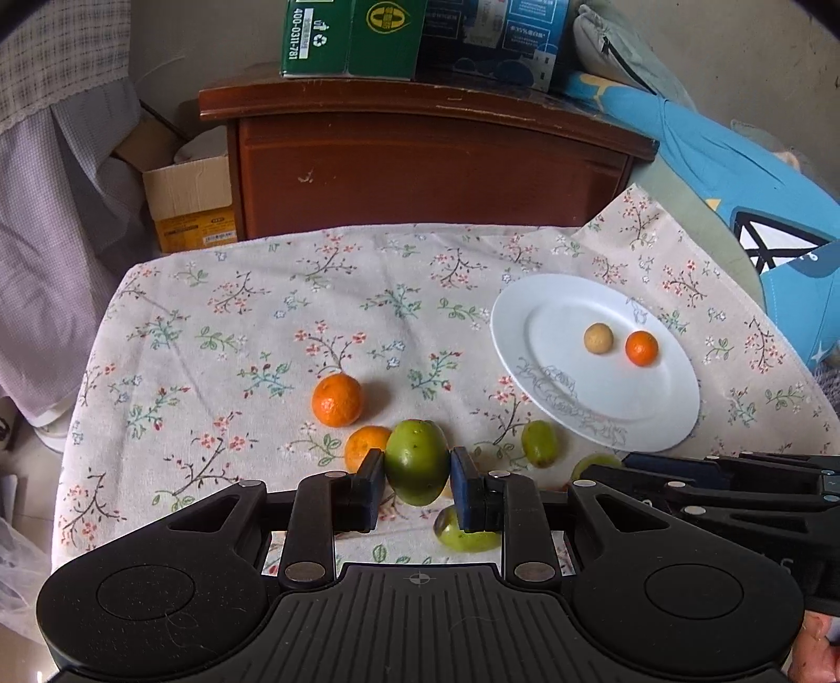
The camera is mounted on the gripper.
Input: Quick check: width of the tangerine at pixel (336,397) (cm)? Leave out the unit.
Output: 3.2
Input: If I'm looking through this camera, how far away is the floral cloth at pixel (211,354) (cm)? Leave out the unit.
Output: 26.8
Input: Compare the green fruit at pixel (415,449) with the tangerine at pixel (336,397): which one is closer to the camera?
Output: green fruit
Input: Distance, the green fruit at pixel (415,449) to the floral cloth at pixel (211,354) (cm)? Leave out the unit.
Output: 20.3
